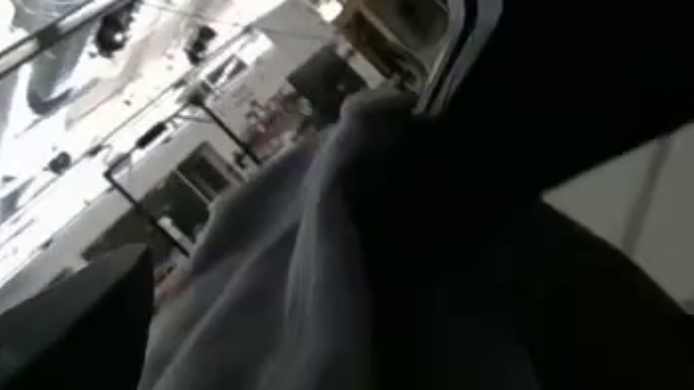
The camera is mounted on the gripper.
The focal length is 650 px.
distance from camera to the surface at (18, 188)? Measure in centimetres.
457.5 cm

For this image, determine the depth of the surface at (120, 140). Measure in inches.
185.3 in

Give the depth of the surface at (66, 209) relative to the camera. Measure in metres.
4.604 m

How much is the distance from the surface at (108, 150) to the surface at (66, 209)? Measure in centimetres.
53.5 cm

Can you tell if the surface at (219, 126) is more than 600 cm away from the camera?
no

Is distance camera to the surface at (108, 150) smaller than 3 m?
no

